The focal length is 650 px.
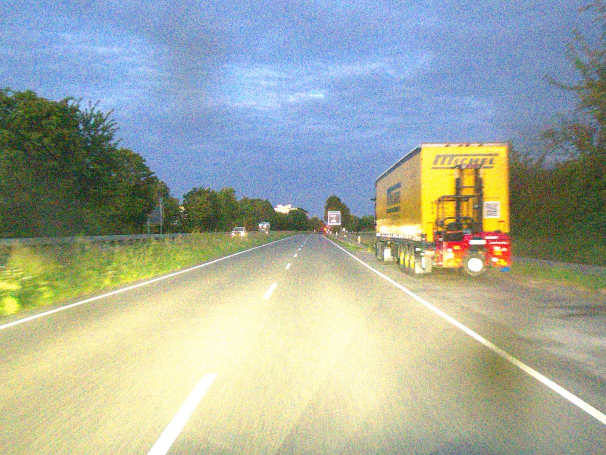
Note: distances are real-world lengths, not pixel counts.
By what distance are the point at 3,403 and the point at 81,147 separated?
149ft

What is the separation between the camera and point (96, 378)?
668 centimetres

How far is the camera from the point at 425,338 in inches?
367

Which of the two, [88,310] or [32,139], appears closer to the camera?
[88,310]

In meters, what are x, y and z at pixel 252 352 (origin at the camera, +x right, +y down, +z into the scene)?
(-0.63, 1.48, 8.16)

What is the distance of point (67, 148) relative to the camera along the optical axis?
154 feet

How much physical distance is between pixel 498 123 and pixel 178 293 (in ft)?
34.0

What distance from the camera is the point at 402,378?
669 centimetres

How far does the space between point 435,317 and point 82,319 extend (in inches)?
237

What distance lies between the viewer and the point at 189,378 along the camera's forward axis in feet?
21.8

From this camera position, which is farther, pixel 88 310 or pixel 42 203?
pixel 42 203

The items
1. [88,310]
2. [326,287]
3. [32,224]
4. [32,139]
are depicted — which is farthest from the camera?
[32,224]

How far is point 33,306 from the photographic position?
12.1m

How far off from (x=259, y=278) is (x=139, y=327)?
10273 mm

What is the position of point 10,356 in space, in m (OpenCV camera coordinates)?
(-3.43, 1.44, 7.77)

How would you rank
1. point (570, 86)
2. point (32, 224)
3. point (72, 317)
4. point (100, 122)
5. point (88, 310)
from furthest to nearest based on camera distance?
point (100, 122) > point (32, 224) > point (570, 86) > point (88, 310) > point (72, 317)

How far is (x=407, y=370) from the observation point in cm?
715

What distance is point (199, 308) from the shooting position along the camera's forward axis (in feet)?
40.8

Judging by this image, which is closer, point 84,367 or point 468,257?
point 84,367

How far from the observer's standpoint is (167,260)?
926 inches

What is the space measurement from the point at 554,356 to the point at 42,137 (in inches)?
1706

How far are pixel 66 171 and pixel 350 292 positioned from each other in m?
36.3

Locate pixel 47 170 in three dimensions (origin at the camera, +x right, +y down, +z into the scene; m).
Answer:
(-17.66, -3.76, 45.76)
